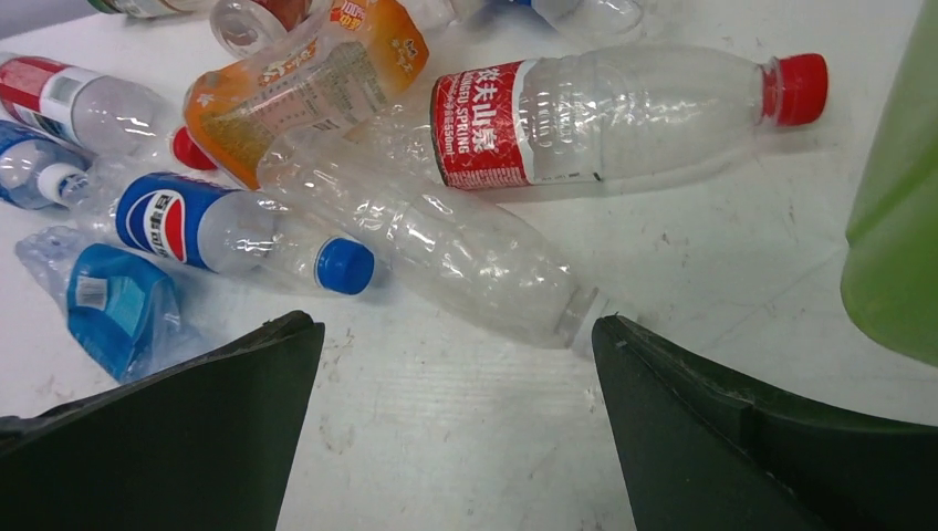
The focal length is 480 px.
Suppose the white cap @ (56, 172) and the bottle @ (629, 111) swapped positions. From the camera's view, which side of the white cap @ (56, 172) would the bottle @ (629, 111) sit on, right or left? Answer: left
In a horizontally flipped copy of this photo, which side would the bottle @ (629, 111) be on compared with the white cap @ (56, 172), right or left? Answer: left
